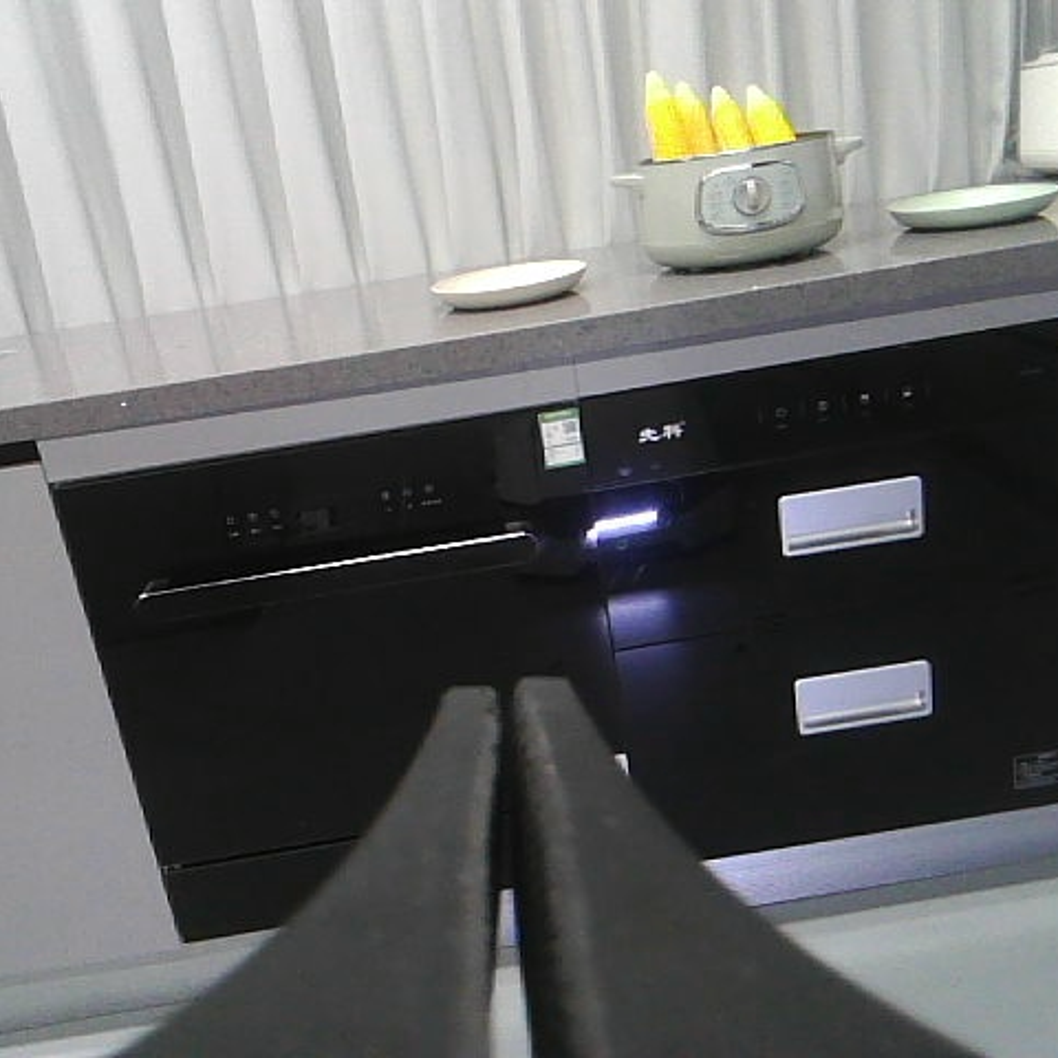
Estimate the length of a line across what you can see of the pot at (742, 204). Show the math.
True span ≈ 23.5 cm
Edges: (639, 223), (838, 187)
Span in the image = √((838 - 639)² + (223 - 187)²) = 202 px
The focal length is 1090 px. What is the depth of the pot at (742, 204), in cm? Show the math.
Distance from the camera = focal length × true span / span in the image = 1090 × 23.5 / 202 = 126.8 cm
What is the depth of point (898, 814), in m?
1.393
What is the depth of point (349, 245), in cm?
179.3
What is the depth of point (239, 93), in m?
1.708
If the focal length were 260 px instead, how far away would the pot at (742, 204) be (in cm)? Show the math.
Distance from the camera = focal length × true span / span in the image = 260 × 23.5 / 202 = 30.2 cm
